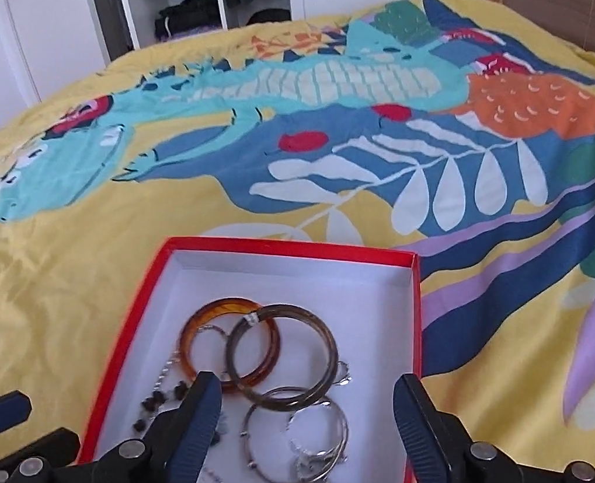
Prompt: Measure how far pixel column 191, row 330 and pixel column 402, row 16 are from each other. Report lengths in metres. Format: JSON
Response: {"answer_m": 0.939}

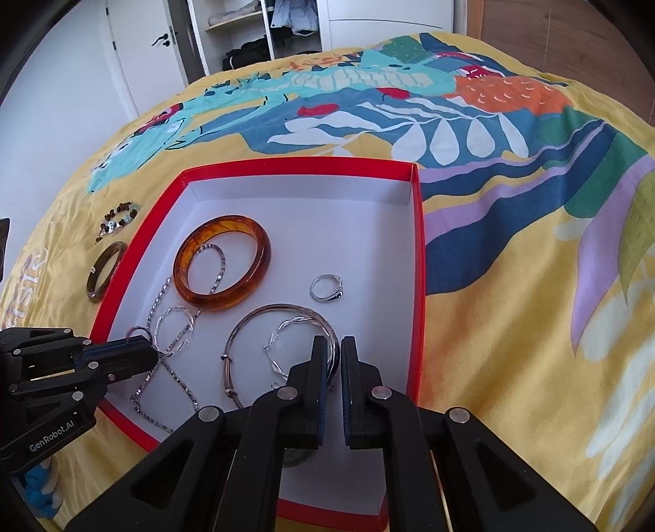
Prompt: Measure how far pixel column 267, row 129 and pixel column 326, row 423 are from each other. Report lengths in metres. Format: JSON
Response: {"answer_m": 0.332}

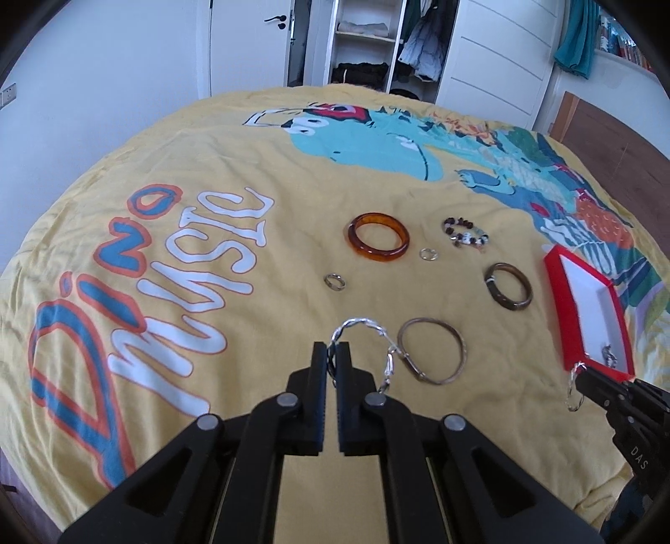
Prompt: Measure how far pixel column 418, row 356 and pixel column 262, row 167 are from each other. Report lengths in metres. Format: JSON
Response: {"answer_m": 0.352}

